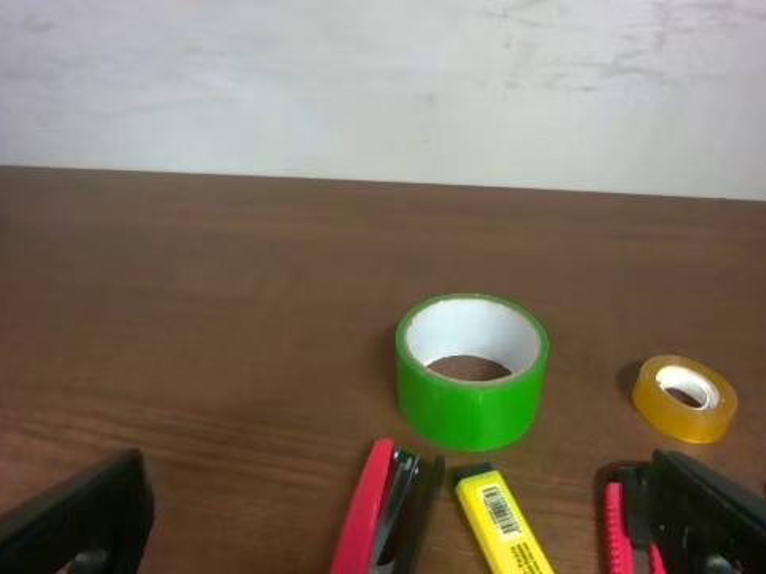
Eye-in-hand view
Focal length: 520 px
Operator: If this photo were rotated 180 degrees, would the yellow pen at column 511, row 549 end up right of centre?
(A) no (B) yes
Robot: (A) no
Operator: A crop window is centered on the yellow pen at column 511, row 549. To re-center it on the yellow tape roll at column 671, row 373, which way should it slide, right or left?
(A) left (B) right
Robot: (B) right
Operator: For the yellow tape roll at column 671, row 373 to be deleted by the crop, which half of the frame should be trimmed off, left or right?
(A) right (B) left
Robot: (A) right
